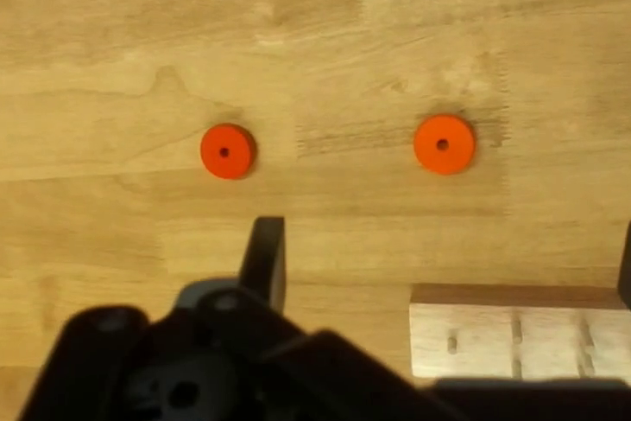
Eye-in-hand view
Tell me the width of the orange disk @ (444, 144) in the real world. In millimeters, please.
37 millimetres
